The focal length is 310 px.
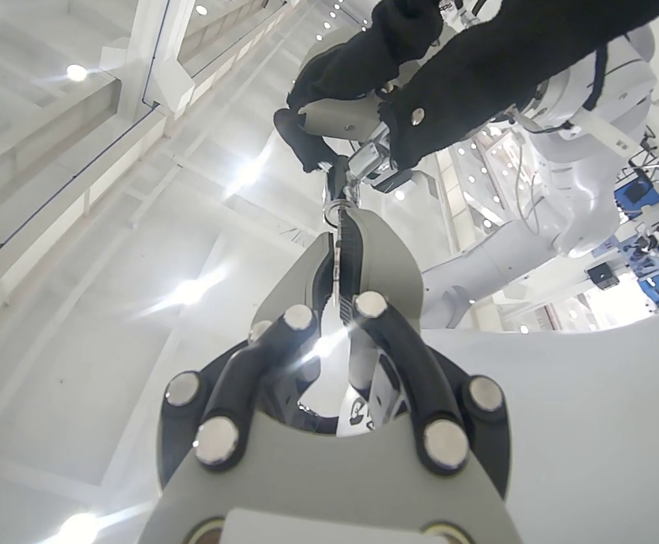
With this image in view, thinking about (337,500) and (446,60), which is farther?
(446,60)

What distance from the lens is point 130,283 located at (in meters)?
3.09

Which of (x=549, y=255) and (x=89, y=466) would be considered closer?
(x=549, y=255)

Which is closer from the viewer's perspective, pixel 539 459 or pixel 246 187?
pixel 539 459

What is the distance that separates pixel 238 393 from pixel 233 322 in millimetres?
3585

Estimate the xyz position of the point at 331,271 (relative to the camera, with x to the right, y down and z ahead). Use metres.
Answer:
(0.001, -0.001, 0.124)

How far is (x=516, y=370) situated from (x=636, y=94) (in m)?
0.32

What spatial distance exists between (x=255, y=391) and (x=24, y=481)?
3338mm

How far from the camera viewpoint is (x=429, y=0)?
148 mm

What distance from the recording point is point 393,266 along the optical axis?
4.37 inches

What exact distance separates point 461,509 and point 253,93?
5.90m

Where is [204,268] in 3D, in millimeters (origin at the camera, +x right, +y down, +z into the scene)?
(-1412, -48, 3546)

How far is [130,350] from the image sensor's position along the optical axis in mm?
2889

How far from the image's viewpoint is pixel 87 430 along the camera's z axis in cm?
250.1

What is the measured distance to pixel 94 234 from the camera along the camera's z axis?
3.11m

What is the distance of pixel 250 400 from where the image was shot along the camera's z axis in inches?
3.05

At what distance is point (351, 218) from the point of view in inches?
5.08
